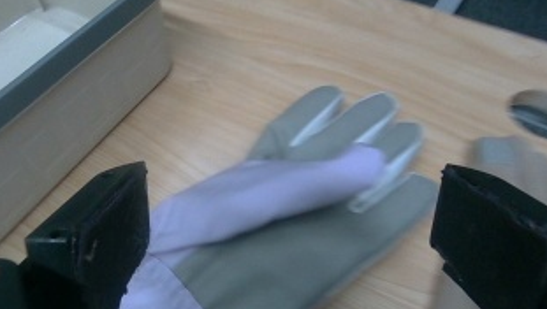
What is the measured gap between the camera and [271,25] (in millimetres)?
355

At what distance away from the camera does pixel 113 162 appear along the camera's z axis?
267 mm

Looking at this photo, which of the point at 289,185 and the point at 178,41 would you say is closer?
the point at 289,185

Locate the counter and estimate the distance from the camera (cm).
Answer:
(546, 114), 30.1 cm

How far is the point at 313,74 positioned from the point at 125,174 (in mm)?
253

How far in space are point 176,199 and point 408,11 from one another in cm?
28.8

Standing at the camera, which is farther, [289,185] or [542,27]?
[542,27]

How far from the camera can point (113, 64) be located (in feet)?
0.81

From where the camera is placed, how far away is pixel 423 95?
30.7 cm

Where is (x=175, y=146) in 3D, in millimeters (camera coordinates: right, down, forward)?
(-72, -6, 276)

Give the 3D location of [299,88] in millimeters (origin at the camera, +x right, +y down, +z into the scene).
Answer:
(21, -53, 310)

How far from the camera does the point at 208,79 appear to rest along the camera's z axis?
0.31m

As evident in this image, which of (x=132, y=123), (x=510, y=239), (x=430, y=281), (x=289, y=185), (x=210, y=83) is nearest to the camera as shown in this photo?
(x=510, y=239)

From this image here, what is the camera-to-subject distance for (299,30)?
13.82 inches

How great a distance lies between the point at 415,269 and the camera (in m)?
0.23

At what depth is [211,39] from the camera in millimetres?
343

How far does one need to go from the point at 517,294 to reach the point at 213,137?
231 mm

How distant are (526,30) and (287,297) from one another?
4.714 feet
